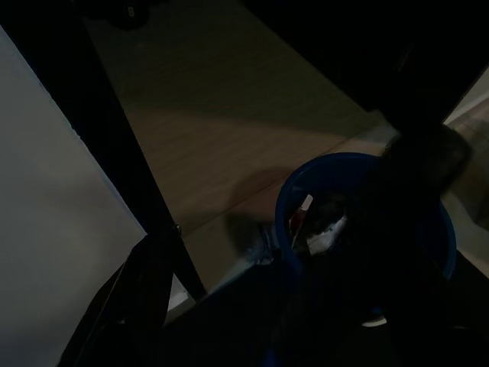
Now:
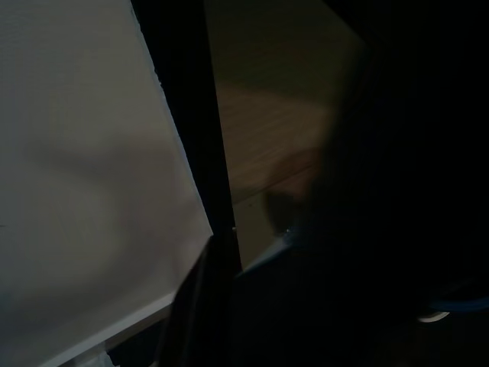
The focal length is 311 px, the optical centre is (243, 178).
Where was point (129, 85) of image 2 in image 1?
[53, 141]
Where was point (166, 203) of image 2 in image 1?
[107, 243]
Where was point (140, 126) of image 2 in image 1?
[70, 175]
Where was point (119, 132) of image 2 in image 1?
[49, 183]
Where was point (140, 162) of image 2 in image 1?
[74, 207]
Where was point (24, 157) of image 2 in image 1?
out of view
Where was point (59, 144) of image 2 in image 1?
out of view
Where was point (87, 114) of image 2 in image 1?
[13, 170]
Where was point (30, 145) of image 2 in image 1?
out of view
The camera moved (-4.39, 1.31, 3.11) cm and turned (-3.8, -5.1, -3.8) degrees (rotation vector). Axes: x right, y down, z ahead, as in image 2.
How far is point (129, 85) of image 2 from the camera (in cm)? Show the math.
In image 1: (53, 141)
Lens distortion: small
Without the rotation = (53, 141) rotated by (3.8, 5.1, 3.8) degrees = (91, 111)
Disparity in x = 91 - 129 = -38 px
Pixels from centre = 91 - 243 = -152 px
Depth = (focal length * move right - pixels from centre * move ahead) / disparity = (311 * (-4.39) - (-152) * 3.11) / (-38) = (-1365.29 - (-472.72)) / (-38) = -892.57 / (-38) = 23.5 cm
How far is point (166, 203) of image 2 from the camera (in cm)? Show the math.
In image 1: (107, 243)
Lens distortion: small
Without the rotation = (107, 243) rotated by (3.8, 5.1, 3.8) degrees = (137, 212)
Disparity in x = 137 - 166 = -29 px
Pixels from centre = 137 - 243 = -106 px
Depth = (focal length * move right - pixels from centre * move ahead) / disparity = (311 * (-4.39) - (-106) * 3.11) / (-29) = (-1365.29 - (-329.66)) / (-29) = -1035.63 / (-29) = 35.7 cm
